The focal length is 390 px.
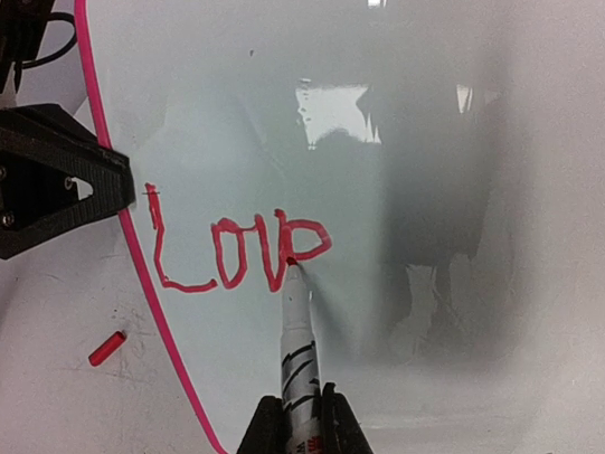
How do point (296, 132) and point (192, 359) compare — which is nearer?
point (296, 132)

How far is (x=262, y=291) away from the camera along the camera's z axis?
0.484 ft

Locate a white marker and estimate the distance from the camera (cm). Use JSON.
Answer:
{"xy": [299, 340], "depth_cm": 10.6}

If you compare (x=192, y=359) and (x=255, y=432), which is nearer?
(x=255, y=432)

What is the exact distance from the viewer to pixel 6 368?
0.345m

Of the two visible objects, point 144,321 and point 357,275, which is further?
point 144,321

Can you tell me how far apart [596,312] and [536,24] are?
104 mm

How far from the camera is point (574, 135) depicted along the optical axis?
94 millimetres

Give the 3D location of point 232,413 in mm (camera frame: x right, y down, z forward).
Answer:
(-37, 99, 186)

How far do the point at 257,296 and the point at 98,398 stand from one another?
0.257m

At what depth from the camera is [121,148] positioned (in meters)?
0.139

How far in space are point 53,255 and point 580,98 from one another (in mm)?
516

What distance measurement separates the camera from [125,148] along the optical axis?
0.454 ft

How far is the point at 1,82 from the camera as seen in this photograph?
0.458 feet

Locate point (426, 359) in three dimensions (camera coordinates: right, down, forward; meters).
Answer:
(0.049, 0.052, 0.141)

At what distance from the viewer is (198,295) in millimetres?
158

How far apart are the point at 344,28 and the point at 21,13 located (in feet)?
0.482

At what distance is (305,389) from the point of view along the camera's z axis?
91 millimetres
